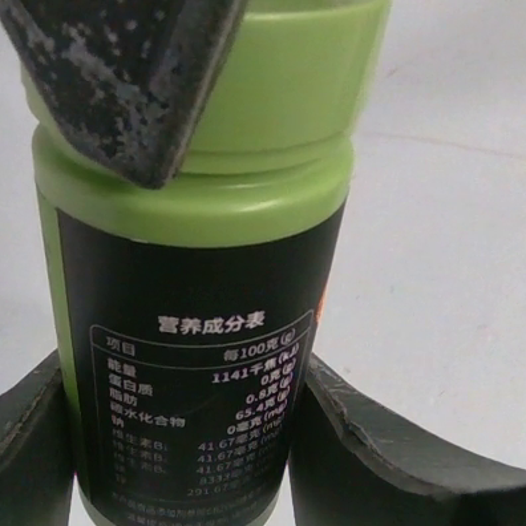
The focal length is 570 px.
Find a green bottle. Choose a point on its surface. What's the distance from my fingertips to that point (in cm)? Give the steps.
Where the fingertips would meet: pixel (189, 358), depth ≈ 14.9 cm
Green bottle: pixel (189, 263), depth ≈ 7.7 cm
Ahead = object depth − fingertip depth = 7.7 − 14.9 = -7.2 cm
Right of the fingertips ≈ 0.1 cm
Down from the fingertips ≈ -2.2 cm
Straight-line distance = √(ahead² + right² + down²) = √((-7.2)² + 0.1² + (-2.2)²) = 7.5 cm
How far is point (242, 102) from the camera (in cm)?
6.5
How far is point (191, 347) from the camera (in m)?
0.086
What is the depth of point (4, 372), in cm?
35.4
